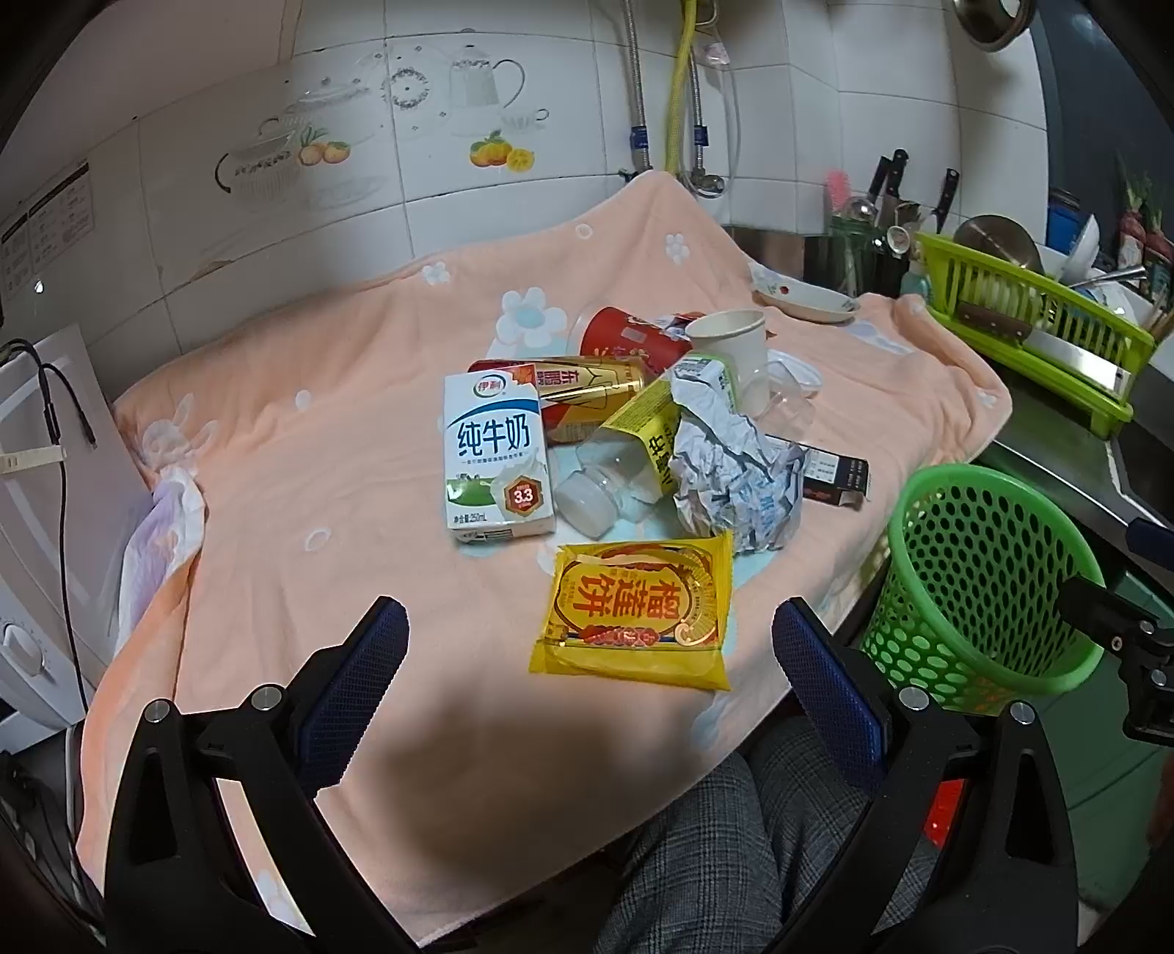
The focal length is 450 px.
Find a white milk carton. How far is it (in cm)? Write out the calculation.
Pixel: (495, 442)
Edges: (445, 460), (545, 448)
Size in the image = √((545 - 445)² + (460 - 448)²) = 101 px
Actual size ≈ 6.3 cm
Distance = focal length × actual size / size in the image = 450 × 6.3 / 101 = 28.1 cm
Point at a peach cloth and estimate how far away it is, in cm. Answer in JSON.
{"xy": [486, 776], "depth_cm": 16.5}
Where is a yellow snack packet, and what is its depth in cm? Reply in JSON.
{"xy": [642, 610], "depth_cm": 20.4}
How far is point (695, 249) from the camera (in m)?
0.62
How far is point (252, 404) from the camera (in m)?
0.42
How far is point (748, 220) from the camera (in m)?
0.78
